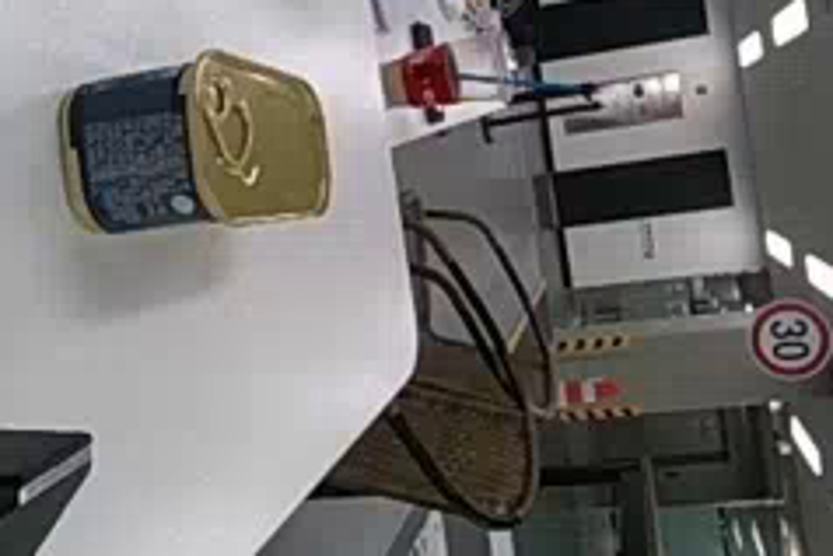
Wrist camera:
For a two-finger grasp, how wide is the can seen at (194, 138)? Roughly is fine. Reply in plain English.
For the can seen at (194, 138), the width is 5 centimeters.
